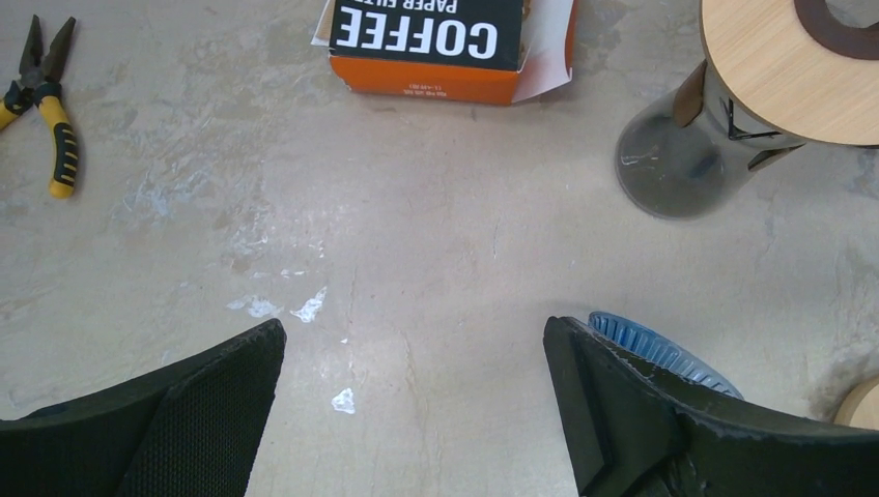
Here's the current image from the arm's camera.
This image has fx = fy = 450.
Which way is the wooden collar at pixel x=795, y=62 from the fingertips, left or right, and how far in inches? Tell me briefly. 6 inches right, approximately.
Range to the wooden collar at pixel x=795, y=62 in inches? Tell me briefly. The camera is 7 inches from the wooden collar at pixel x=795, y=62.
